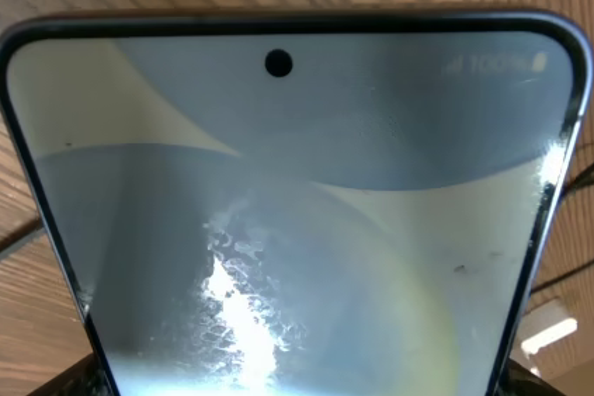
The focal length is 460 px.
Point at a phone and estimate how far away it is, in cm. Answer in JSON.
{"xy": [295, 166], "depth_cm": 6.3}
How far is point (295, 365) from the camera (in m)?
0.083
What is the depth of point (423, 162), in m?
0.062
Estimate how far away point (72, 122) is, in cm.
6.1
